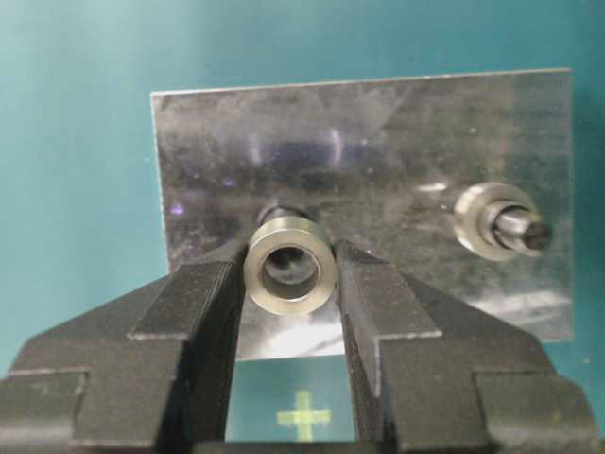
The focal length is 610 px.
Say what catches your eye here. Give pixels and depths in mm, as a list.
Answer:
- metal plate (378,132): 221 mm
- yellow cross (304,416): 261 mm

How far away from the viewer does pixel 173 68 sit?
24.0 centimetres

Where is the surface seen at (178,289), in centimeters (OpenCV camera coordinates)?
(-2.2, 1.0, 11.3)

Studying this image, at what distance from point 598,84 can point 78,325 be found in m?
0.226

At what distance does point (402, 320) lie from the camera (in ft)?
0.320

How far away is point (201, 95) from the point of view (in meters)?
0.219

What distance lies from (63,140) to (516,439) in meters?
0.218

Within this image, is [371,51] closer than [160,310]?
No

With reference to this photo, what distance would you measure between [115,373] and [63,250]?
18.4 cm

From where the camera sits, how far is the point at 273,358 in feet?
0.844

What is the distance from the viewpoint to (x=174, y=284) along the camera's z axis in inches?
4.63

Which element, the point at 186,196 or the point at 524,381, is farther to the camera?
the point at 186,196

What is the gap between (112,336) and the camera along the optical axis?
0.293 ft

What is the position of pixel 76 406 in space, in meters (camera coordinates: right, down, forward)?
(-0.027, 0.021, 0.075)

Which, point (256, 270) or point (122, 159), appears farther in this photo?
point (122, 159)

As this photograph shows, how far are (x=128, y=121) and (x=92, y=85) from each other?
19 mm

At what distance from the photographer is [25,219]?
9.77 inches

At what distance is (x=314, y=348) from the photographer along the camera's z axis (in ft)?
0.756
